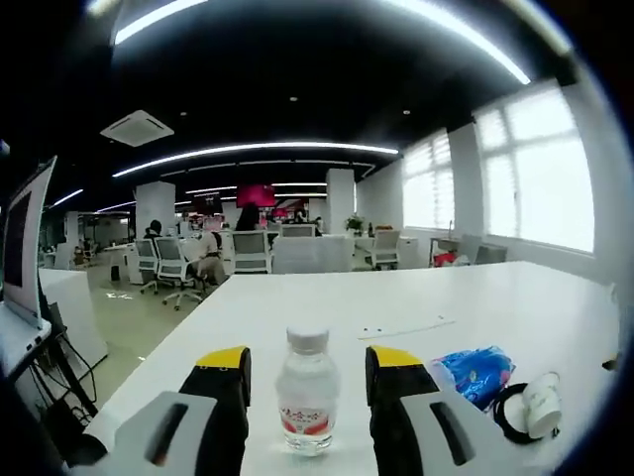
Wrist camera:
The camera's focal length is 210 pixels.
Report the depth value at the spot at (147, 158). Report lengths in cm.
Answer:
318.3 cm.
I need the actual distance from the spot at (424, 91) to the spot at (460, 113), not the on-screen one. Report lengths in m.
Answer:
~0.691 m
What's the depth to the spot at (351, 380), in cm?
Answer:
About 31.3 cm from the camera.
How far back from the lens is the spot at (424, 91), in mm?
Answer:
Somewhere near 1968 mm.
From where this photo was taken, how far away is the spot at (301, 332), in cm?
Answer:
Looks like 14.5 cm.
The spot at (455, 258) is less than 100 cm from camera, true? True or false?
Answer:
false
